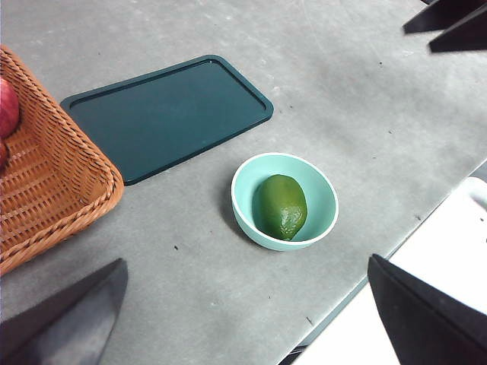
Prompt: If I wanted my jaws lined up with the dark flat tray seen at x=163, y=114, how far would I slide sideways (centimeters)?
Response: 12.2 to the left

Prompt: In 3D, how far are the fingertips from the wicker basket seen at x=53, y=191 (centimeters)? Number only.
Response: 33.3

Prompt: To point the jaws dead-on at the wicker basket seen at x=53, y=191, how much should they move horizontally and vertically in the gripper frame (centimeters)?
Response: 21.4 to the left, 7.0 down

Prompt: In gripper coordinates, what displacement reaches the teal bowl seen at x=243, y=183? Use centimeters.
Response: 0.8 to the left, 7.3 down, 27.8 forward

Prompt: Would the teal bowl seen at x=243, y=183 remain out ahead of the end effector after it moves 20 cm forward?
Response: Yes

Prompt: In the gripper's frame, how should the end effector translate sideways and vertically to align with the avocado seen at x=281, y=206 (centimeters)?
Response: 3.4 to the right, 8.7 down

